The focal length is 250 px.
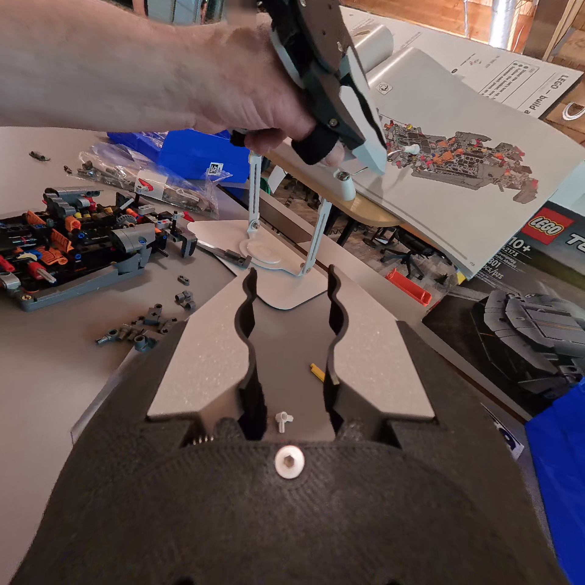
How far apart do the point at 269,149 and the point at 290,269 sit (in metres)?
0.214

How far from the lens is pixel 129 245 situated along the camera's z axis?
0.800ft

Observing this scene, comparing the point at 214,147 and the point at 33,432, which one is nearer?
the point at 33,432

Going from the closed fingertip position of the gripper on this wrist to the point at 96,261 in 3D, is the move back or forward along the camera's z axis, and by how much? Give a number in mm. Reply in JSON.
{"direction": "forward", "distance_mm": 95}

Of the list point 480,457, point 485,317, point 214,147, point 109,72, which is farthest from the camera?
point 214,147

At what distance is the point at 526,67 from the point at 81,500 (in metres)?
0.511

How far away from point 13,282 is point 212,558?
0.839 feet

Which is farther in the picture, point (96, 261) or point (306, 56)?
point (96, 261)

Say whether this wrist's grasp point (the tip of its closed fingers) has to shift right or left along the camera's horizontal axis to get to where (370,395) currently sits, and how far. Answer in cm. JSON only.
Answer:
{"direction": "right", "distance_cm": 2.1}

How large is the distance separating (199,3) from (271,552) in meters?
7.456

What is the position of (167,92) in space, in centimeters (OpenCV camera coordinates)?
(-8.2, -13.1, 16.0)

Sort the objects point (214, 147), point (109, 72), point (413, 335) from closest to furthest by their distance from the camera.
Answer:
point (413, 335) → point (109, 72) → point (214, 147)

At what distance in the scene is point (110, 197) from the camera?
36.7 centimetres

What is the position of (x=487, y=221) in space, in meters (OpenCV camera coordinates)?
(0.186, -0.067, 0.234)

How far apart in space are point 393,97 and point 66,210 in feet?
1.182

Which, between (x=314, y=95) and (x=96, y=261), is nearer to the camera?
(x=314, y=95)

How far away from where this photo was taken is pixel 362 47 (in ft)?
0.995

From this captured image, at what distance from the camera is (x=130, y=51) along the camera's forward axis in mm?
141

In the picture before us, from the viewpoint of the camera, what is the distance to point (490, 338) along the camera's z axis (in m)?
0.416

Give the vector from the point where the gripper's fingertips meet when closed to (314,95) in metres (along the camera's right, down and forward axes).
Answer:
(0.014, -0.120, 0.016)

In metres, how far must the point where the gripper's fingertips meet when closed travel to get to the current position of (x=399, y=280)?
2.284

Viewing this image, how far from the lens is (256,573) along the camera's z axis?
0.037m

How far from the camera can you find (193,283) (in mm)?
301

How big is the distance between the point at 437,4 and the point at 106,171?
21.474 feet

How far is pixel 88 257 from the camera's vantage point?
238mm

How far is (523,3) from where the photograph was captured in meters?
2.947

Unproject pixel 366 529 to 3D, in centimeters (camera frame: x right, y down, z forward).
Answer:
(1.2, 4.0, 4.1)
